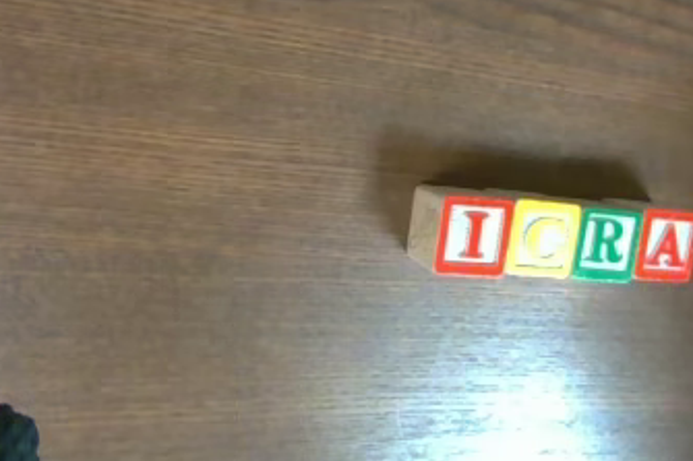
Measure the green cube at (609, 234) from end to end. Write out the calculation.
Real size ≈ 3.0 cm
Edge pixels: (602, 280), (614, 209)
Apparent size = sqrt((614 - 602)^2 + (280 - 209)^2) = 72 px
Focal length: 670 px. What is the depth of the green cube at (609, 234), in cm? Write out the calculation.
Depth = focal length * real size / apparent size = 670 * 3.0 / 72 = 27.9 cm
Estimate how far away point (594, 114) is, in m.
0.299
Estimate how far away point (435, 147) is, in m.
0.279
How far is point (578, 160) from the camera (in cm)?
30.0
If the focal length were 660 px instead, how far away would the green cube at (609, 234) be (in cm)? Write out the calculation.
Depth = focal length * real size / apparent size = 660 * 3.0 / 72 = 27.5 cm
